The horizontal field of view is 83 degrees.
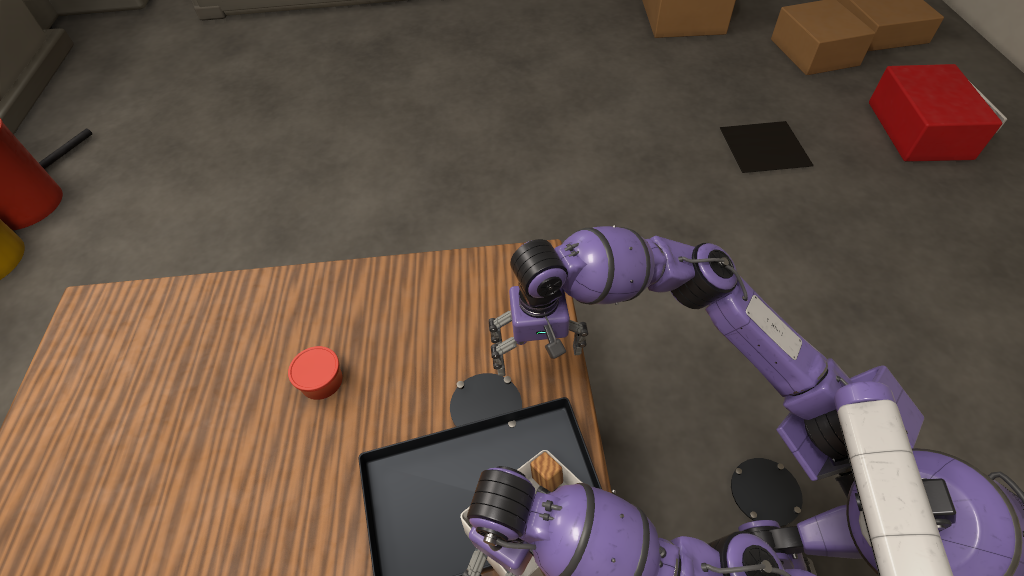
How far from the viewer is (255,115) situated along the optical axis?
3.23m

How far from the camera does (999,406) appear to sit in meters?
2.03

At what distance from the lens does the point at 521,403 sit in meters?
1.21

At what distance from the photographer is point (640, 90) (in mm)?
3235

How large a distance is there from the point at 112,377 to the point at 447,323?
0.74 metres

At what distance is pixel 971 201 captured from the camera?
263.2cm

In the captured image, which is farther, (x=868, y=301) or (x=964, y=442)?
(x=868, y=301)

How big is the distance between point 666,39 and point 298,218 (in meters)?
2.41

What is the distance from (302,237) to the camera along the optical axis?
2650 mm

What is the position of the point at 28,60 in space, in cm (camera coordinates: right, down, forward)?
(-284.1, -133.7, 342.4)

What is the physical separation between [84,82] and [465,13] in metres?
2.35

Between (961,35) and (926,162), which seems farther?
(961,35)

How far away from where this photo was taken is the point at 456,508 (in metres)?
1.08

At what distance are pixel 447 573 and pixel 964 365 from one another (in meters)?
2.11

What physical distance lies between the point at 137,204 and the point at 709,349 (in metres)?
2.71

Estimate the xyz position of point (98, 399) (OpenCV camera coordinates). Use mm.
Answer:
(-890, 240, 1254)

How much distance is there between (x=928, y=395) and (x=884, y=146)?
4.586ft

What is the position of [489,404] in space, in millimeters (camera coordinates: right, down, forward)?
(-47, 241, 1207)

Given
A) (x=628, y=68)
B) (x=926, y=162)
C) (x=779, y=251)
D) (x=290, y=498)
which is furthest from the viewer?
(x=628, y=68)

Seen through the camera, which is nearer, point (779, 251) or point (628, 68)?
point (779, 251)

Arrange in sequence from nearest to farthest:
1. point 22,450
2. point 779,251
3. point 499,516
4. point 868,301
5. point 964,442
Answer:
1. point 499,516
2. point 22,450
3. point 964,442
4. point 868,301
5. point 779,251

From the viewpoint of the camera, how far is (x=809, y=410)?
1014 mm

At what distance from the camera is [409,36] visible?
3672 millimetres
